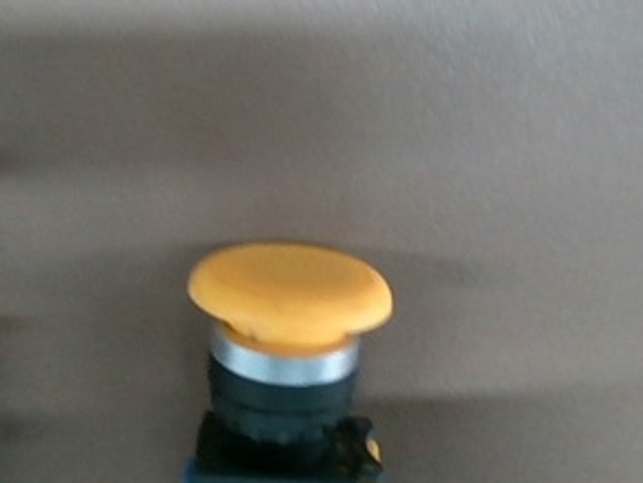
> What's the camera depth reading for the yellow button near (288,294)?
16.6 cm
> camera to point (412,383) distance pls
19.6 cm
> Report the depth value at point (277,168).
18.3 cm
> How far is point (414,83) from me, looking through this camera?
17.9 cm
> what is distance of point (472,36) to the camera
17.8 cm
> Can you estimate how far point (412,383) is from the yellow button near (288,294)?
4.6 cm
